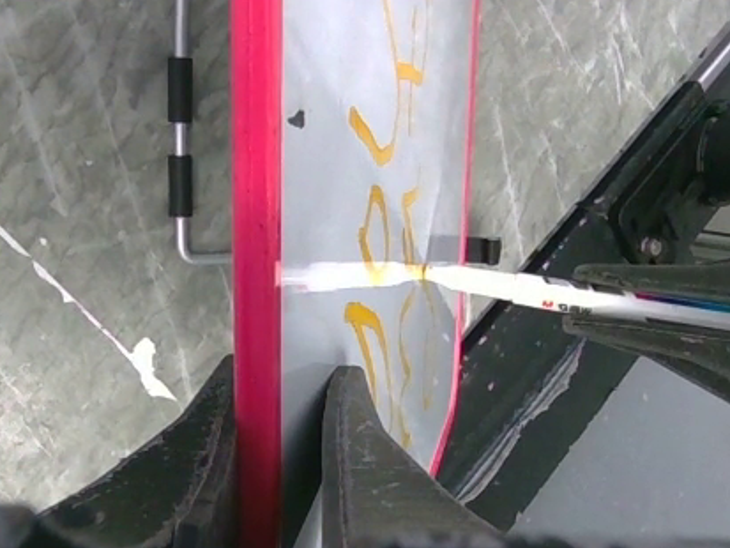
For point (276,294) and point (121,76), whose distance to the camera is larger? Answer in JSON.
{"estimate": "point (121,76)"}

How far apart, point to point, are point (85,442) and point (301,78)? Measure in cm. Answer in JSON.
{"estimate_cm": 25.6}

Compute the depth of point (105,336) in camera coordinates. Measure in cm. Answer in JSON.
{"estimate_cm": 31.7}

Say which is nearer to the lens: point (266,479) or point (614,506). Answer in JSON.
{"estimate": "point (266,479)"}

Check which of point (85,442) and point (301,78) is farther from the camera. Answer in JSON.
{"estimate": "point (85,442)"}

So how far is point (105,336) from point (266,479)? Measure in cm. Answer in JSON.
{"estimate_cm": 23.4}

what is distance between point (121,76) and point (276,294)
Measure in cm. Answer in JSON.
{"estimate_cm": 23.3}

